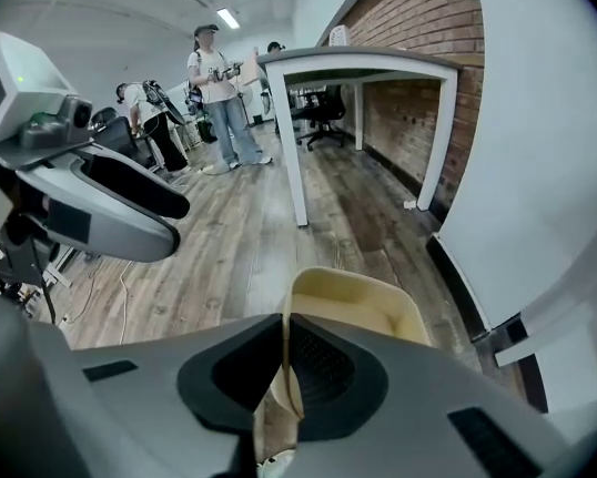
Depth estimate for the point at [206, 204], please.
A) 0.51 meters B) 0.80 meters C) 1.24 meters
C
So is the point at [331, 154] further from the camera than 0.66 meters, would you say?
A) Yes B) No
A
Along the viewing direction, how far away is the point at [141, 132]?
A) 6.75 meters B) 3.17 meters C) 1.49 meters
C
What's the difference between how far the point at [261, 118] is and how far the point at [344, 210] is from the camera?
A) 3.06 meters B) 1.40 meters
A
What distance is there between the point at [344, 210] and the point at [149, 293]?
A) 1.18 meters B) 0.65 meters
A
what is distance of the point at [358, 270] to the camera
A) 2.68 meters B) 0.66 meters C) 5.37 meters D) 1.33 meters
B
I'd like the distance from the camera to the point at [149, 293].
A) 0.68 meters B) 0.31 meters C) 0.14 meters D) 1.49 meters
A
